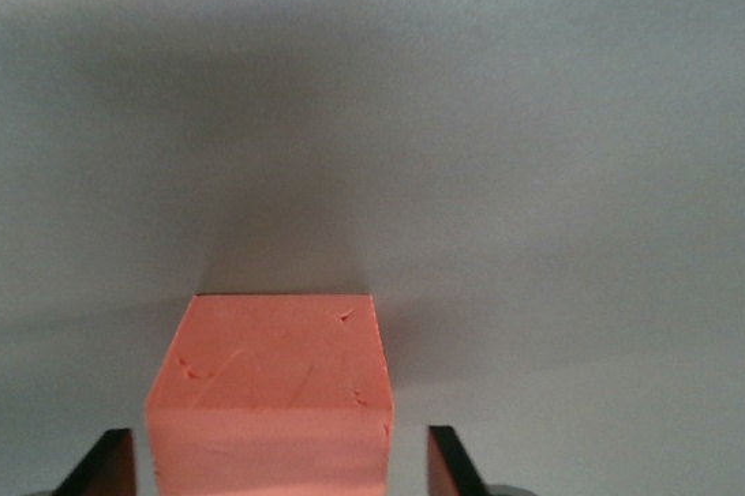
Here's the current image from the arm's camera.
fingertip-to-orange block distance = 0.038 m.
